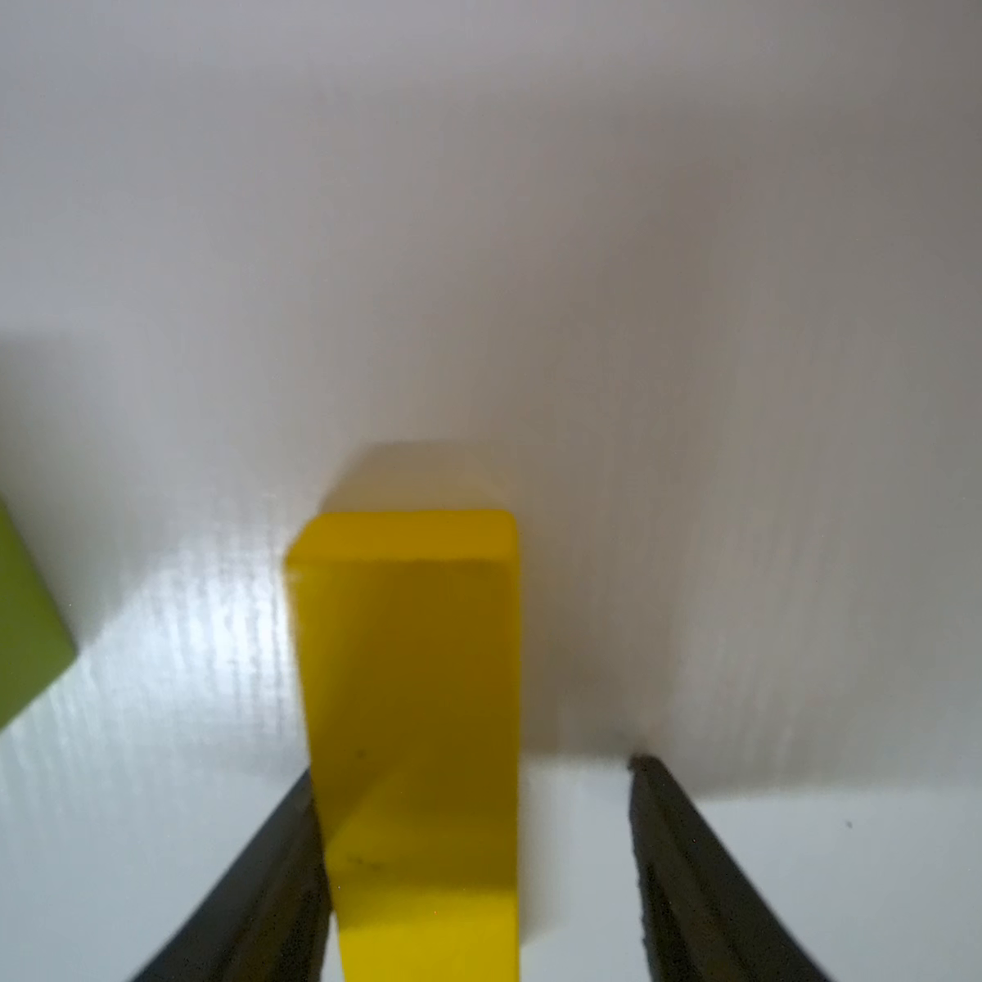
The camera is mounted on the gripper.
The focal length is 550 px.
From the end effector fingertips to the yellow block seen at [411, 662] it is 40 millimeters.
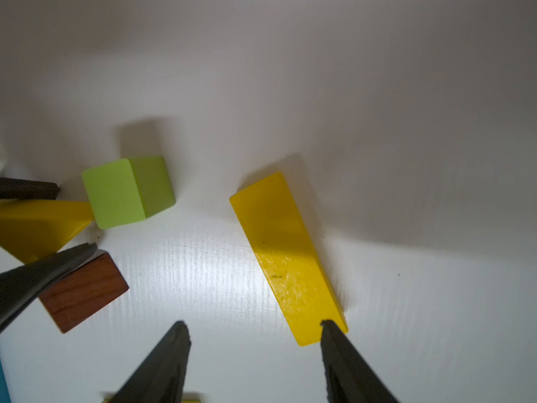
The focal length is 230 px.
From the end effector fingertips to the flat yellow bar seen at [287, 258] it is 42 millimeters.
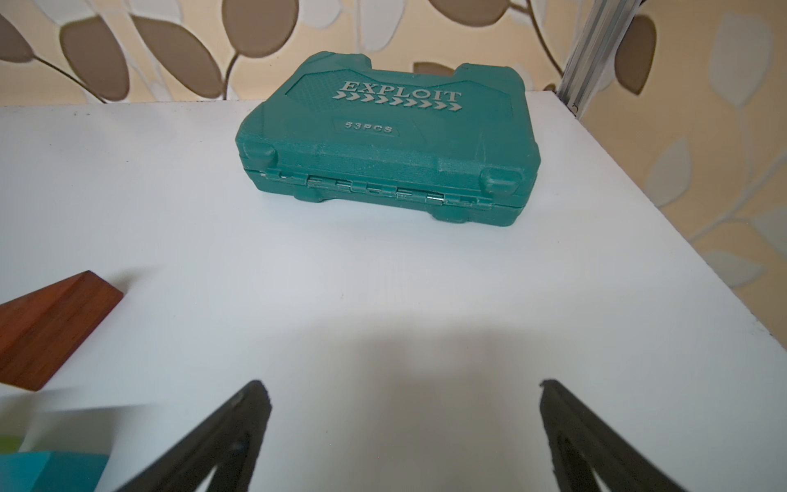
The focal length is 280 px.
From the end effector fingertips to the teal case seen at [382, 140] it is 180 millimeters.
